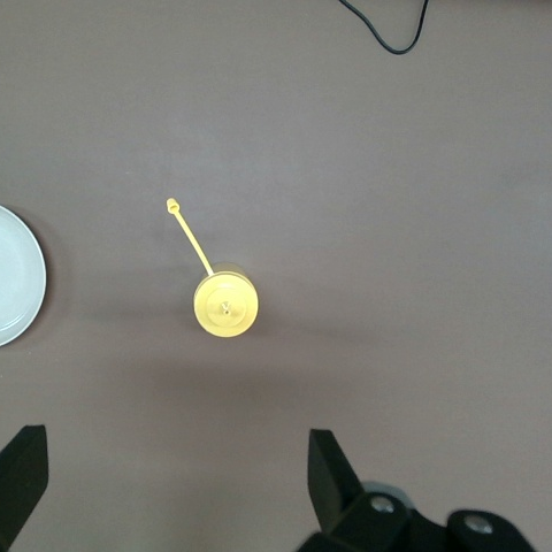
* **planar TCP move to the yellow squeeze bottle at [225, 301]:** 0.027 m to the right, 0.008 m up.
* **fingertip plane to the yellow squeeze bottle at [225, 301]:** 0.257 m.
